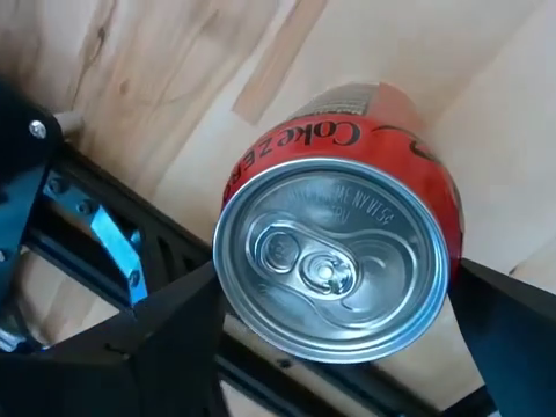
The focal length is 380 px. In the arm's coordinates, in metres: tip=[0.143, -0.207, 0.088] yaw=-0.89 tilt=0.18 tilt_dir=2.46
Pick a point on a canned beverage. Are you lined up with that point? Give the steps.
Canned beverage: at (339, 231)
Going straight down, the gripper lands at: (342, 277)
Error right in the picture ≈ 0.001 m
Error up in the picture ≈ 0.024 m
Picture right, in the arm's axes = (cos(yaw), sin(yaw)) = (cos(-0.89), sin(-0.89)) = (0.629, -0.777)
Picture up, in the arm's axes = (-sin(yaw), cos(yaw)) = (0.777, 0.629)
Move = error right × picture right + error up × picture up = 0.001 × (0.629, -0.777) + 0.024 × (0.777, 0.629) = (0.019, 0.014) m
New position = tip + move = (0.143, -0.207) + (0.019, 0.014) = (0.162, -0.193) m
Distance to move = √(0.019² + 0.014²) = 0.024 m
Lined up (within 0.02 m)? 0.024 ≥ 0.02, so no
